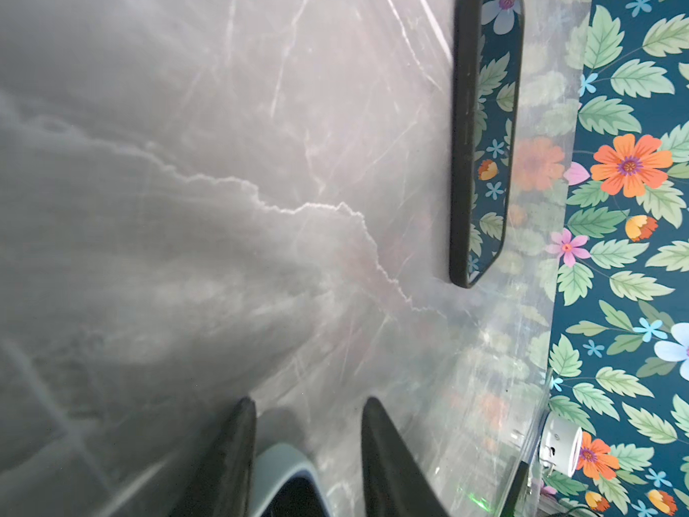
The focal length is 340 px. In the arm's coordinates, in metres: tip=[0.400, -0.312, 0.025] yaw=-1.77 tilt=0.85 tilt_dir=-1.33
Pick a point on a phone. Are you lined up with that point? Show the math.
Phone: pixel (282, 465)
Spot straight below the gripper: (272, 396)
Offset right in the picture ≈ -0.005 m (measured in the arm's xy plane; from this camera angle, the point appears right of the landing spot)
Offset up in the picture ≈ -0.012 m
Picture right, in the arm's axes = (cos(yaw), sin(yaw)) = (cos(-1.77), sin(-1.77)) = (-0.198, -0.980)
Picture up, in the arm's axes = (-sin(yaw), cos(yaw)) = (0.980, -0.198)
Move = offset right · picture right + offset up · picture up = -0.005 · (-0.198, -0.980) + (-0.012) · (0.980, -0.198) = (-0.011, 0.007) m
New position = tip + move = (0.400, -0.312) + (-0.011, 0.007) = (0.389, -0.305) m
Length of the move = √((-0.011)² + 0.007²) = 0.013 m
Lined up (within 0.02 m)? 0.013 < 0.02, so yes
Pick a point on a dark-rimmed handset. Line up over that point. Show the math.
Dark-rimmed handset: pixel (464, 129)
Spot straight below the gripper: (272, 396)
Offset right in the picture ≈ 0.120 m
Offset up in the picture ≈ 0.084 m
Picture right, in the arm's axes = (cos(yaw), sin(yaw)) = (cos(-1.77), sin(-1.77)) = (-0.198, -0.980)
Picture up, in the arm's axes = (-sin(yaw), cos(yaw)) = (0.980, -0.198)
Move = offset right · picture right + offset up · picture up = 0.120 · (-0.198, -0.980) + 0.084 · (0.980, -0.198) = (0.059, -0.134) m
New position = tip + move = (0.400, -0.312) + (0.059, -0.134) = (0.459, -0.446) m
Length of the move = √(0.059² + (-0.134)²) = 0.146 m
Lined up already (within 0.02 m)? 0.146 ≥ 0.02, so no
